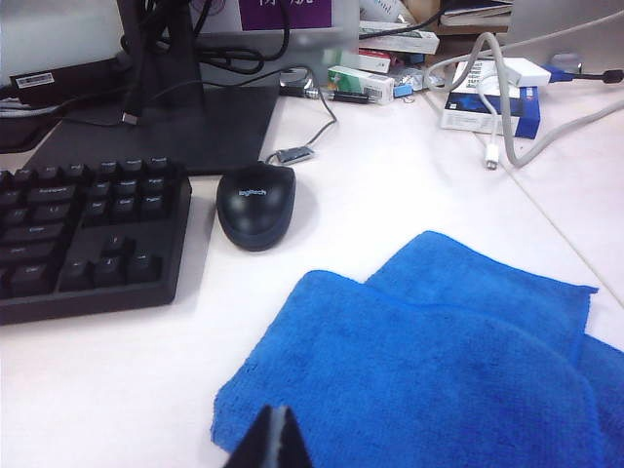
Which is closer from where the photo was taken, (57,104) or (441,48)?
(57,104)

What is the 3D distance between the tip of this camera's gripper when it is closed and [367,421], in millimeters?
122

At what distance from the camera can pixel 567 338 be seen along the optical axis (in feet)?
0.822

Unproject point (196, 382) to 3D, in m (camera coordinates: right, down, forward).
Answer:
(-0.067, 0.080, 0.241)

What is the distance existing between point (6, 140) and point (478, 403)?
540 millimetres

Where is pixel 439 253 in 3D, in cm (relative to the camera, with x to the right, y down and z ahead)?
(8.1, 1.3, 30.1)

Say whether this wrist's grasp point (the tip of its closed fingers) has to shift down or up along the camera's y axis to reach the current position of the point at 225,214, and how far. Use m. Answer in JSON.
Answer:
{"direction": "up", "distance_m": 0.054}

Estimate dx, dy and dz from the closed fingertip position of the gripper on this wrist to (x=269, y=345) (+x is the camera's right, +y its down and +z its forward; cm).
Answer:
(-1.7, 1.9, 13.3)

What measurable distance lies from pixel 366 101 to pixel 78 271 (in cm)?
39.8

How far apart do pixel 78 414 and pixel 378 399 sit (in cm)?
15.4

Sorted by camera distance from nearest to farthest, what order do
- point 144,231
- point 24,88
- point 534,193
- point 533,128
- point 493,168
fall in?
point 144,231, point 534,193, point 493,168, point 533,128, point 24,88

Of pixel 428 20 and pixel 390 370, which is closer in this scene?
pixel 390 370

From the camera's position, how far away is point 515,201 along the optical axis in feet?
1.222

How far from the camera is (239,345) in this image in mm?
261

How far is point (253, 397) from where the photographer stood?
0.690ft

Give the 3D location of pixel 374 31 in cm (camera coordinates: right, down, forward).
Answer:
(7.4, -27.6, 60.3)

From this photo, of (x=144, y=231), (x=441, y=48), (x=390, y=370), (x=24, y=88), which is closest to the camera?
(x=390, y=370)

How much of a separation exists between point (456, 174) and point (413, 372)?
242 mm

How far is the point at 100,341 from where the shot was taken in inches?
10.46

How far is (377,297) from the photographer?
0.252m

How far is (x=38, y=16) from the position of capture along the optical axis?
52.7 cm

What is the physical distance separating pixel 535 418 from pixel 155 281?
0.220 meters

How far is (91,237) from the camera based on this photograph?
30.3cm

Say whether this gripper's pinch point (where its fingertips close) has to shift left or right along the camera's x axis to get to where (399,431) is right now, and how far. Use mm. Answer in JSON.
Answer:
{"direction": "right", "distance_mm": 45}

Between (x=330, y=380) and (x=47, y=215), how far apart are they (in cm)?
23.0

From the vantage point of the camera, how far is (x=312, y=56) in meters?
0.584

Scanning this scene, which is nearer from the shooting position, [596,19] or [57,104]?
[57,104]
